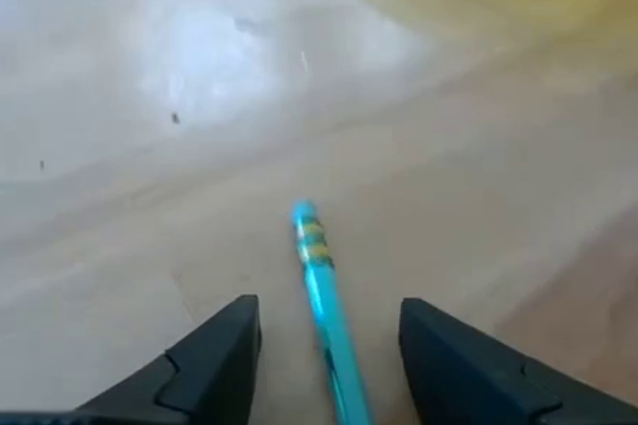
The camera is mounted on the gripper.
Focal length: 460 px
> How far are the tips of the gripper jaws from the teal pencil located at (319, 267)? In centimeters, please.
1.5
